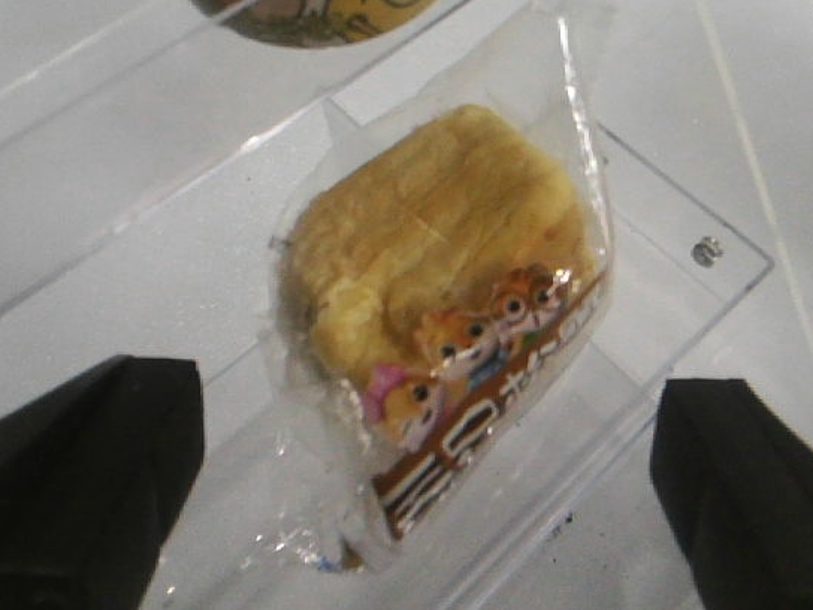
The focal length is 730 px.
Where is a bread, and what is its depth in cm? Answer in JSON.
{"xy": [417, 235], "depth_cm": 14.5}
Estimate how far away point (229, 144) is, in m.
0.381
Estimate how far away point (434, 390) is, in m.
0.130
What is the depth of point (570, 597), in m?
0.281
